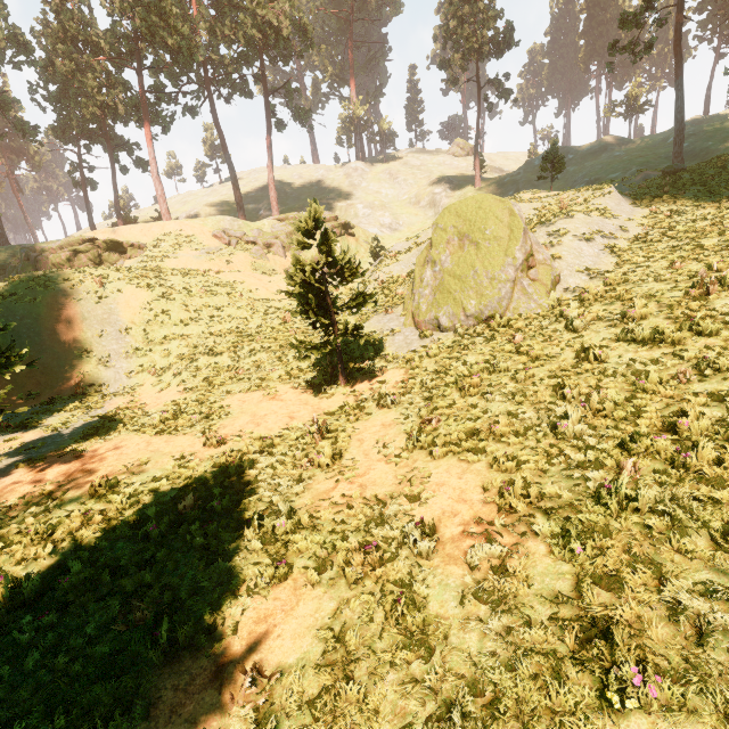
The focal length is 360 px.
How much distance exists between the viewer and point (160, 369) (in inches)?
705

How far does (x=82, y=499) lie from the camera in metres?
8.08

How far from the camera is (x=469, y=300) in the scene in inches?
519

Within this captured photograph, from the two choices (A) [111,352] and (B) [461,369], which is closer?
(B) [461,369]

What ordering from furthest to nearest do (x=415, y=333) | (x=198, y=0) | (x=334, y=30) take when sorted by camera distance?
(x=334, y=30)
(x=198, y=0)
(x=415, y=333)

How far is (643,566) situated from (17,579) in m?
9.26

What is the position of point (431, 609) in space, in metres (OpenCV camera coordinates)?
(0.80, 2.95, 4.38)

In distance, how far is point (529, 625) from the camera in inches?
153

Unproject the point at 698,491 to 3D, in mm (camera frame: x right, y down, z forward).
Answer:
(4357, 1655, 4750)

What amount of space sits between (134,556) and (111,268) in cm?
1943

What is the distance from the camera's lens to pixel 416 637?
414cm

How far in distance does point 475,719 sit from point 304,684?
184 cm

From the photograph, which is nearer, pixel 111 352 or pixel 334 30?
pixel 111 352

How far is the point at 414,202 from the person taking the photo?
51250mm

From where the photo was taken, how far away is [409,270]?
22016mm

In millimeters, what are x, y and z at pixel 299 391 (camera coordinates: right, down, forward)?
(-2455, 1003, 13664)

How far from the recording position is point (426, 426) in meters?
8.99

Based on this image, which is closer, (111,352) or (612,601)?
(612,601)

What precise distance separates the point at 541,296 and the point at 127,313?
1983 centimetres

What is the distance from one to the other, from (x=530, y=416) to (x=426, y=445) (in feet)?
7.58

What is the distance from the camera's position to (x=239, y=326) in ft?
64.7

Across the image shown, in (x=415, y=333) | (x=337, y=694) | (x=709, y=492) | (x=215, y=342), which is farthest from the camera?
(x=215, y=342)

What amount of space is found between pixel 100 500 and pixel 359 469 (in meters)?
5.66
